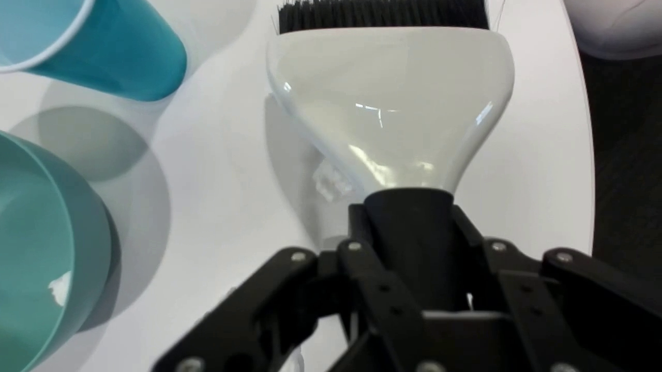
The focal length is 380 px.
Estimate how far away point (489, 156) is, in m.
0.27
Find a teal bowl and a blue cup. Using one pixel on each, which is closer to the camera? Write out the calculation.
Teal bowl: at (88, 233), depth ≈ 24.1 cm
Blue cup: at (124, 47), depth ≈ 21.6 cm
Compare the depths: 21.6 < 24.1
Closer: blue cup
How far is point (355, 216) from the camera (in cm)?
15.4
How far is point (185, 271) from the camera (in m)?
0.29
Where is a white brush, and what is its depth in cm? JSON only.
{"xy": [398, 93], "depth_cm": 16.1}
